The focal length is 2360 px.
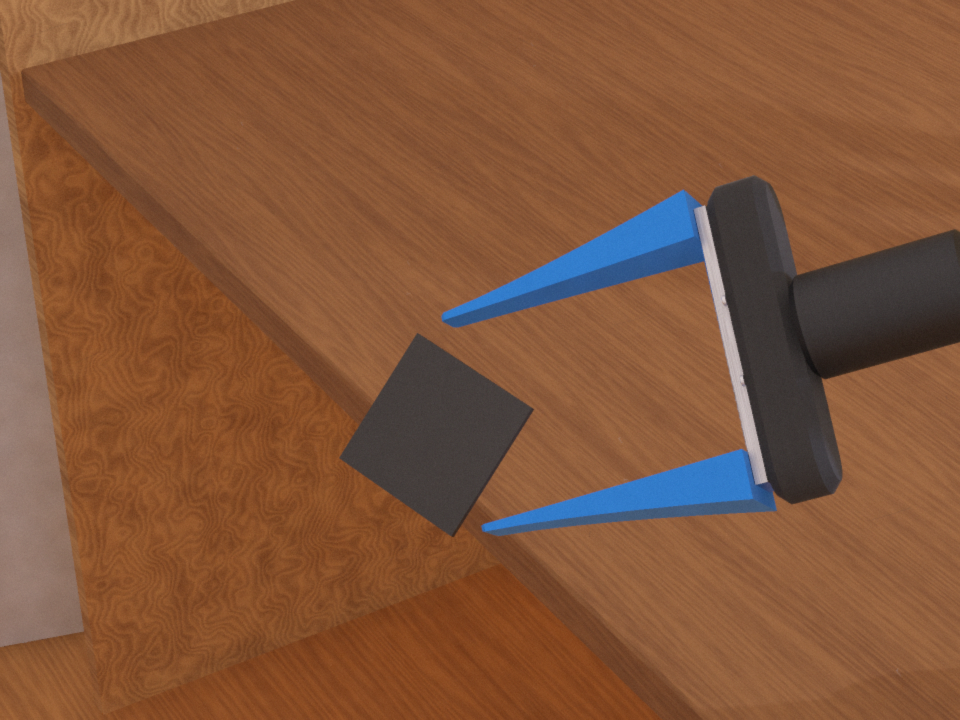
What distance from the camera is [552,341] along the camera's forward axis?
147.8 cm

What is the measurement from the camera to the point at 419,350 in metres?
1.010

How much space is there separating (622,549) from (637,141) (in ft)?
1.635

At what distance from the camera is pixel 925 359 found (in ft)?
4.747

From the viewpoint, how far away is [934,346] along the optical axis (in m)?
0.928

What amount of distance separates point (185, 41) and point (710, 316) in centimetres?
59.1

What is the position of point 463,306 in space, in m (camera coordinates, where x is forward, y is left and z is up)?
(0.998, 0.007, 0.023)

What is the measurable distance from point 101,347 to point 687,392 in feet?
2.413

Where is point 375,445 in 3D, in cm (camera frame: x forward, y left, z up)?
(100.9, 4.5, -3.7)

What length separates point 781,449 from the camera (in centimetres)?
92.7

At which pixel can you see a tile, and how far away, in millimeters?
(436, 434), 1000 millimeters

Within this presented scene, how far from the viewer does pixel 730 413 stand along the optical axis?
1.402 metres

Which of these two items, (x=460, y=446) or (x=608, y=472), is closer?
(x=460, y=446)

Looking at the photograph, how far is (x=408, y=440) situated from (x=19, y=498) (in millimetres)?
1260

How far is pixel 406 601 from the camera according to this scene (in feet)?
7.616

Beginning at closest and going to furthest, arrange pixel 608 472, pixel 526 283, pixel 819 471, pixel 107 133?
pixel 819 471
pixel 526 283
pixel 608 472
pixel 107 133

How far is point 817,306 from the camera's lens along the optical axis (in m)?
0.927

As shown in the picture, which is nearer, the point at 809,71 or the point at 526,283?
the point at 526,283
